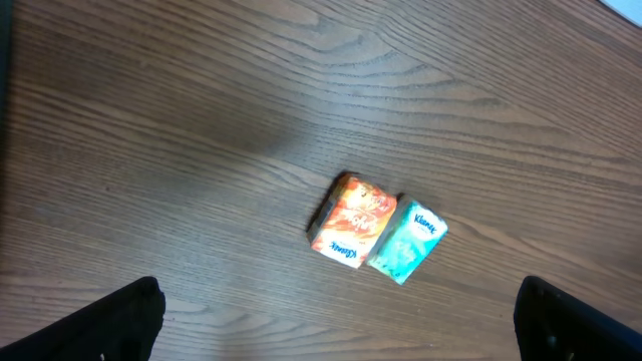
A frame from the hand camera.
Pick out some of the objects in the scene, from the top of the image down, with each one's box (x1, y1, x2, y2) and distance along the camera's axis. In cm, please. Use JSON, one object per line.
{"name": "orange tissue pack", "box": [308, 173, 396, 269], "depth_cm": 28.7}
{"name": "teal tissue pack", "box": [367, 196, 448, 285], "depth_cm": 29.8}

